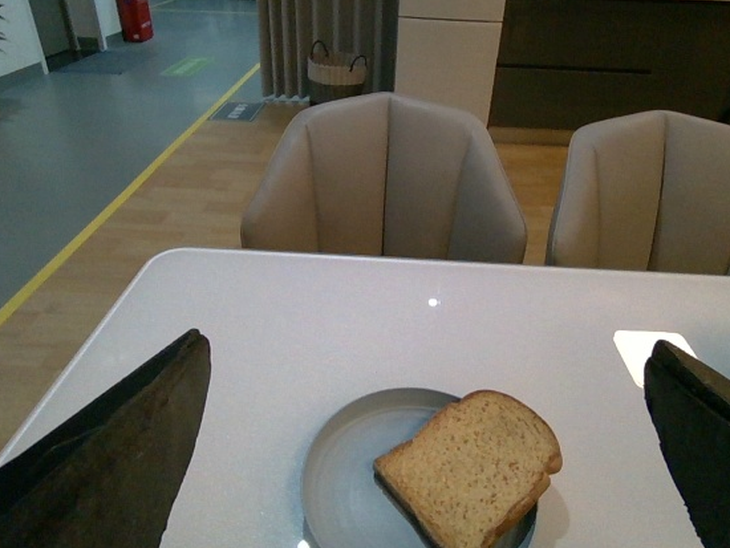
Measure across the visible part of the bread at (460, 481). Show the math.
Real size ~ 14.4 cm
Edge pixels: (413, 521), (538, 417)
Size in the image = sqrt((538 - 413)**2 + (521 - 417)**2) = 163 px
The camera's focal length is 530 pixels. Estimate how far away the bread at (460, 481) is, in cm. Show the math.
Depth = focal length * real size / size in the image = 530 * 14.4 / 163 = 46.8 cm
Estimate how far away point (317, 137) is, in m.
0.910
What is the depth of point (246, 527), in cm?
43.2
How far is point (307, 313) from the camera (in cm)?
69.2
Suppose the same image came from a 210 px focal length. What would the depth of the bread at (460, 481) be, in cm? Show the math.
Depth = focal length * real size / size in the image = 210 * 14.4 / 163 = 18.6 cm
